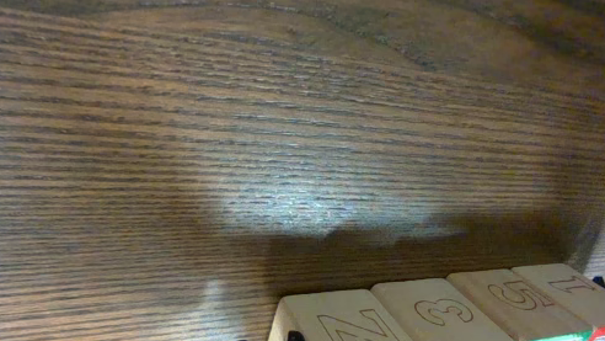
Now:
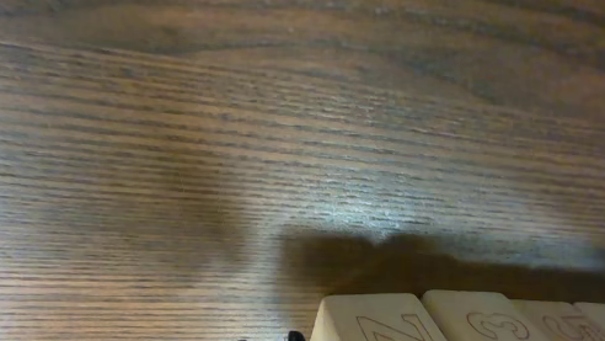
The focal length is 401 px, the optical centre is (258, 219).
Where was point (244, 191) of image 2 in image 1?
[175, 176]
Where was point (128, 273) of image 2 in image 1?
[48, 284]
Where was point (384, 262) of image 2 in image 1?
[332, 245]
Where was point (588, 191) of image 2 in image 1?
[516, 156]
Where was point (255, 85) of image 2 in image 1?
[177, 52]
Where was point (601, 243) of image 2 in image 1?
[531, 207]
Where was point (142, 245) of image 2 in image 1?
[61, 249]
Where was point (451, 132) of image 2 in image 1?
[388, 100]
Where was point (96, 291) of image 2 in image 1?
[10, 309]
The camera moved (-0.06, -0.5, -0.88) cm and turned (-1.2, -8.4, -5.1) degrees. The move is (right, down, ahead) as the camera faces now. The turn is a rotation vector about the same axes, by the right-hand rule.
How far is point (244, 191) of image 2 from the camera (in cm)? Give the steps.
In image 1: (175, 176)
Lens distortion: small
Without the rotation = (175, 176) rotated by (1.2, 8.4, 5.1) degrees = (239, 164)
Shift in y = 164 − 191 = -27 px
Pixels from centre = 164 − 219 = -55 px
Depth = (focal length × move down − pixels from centre × move ahead) ÷ shift = (401 × (-0.5) − (-55) × (-0.88)) ÷ (-27) = (-200.5 − 48.4) ÷ (-27) = -248.9 ÷ (-27) = 9.2 cm
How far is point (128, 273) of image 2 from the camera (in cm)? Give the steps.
In image 1: (48, 284)
Lens distortion: small
Without the rotation = (48, 284) rotated by (1.2, 8.4, 5.1) degrees = (114, 256)
Shift in y = 256 − 273 = -17 px
Pixels from centre = 256 − 219 = 37 px
Depth = (focal length × move down − pixels from centre × move ahead) ÷ shift = (401 × (-0.5) − 37 × (-0.88)) ÷ (-17) = (-200.5 − (-32.56)) ÷ (-17) = -167.94 ÷ (-17) = 9.9 cm
